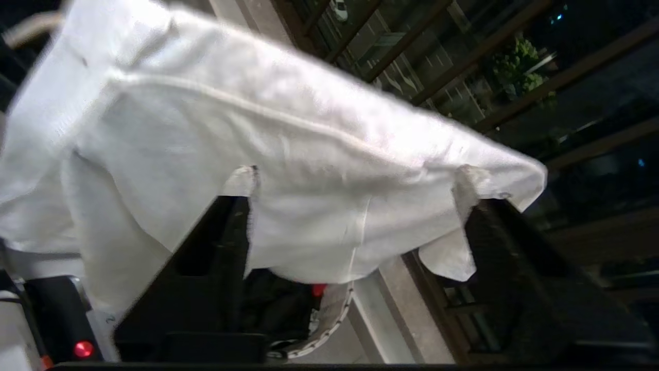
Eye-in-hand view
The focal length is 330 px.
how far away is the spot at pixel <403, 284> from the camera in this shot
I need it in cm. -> 91.8 centimeters.
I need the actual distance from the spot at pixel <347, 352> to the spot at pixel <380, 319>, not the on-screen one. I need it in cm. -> 15.3 centimeters.
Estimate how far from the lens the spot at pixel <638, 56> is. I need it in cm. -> 52.5 centimeters.
